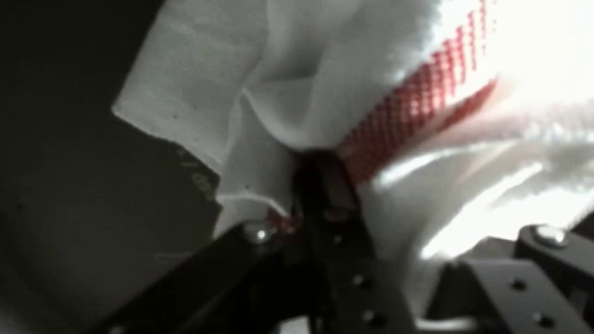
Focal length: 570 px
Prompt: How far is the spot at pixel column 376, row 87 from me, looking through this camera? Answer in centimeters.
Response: 12.2 cm

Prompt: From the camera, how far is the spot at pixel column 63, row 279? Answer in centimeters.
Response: 21.7 cm

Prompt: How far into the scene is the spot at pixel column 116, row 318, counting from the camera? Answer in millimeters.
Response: 93 mm

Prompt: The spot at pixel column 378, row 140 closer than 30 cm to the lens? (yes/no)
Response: yes

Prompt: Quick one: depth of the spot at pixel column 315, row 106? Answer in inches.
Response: 5.2 in

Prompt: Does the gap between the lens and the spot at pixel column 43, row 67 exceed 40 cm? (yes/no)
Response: no

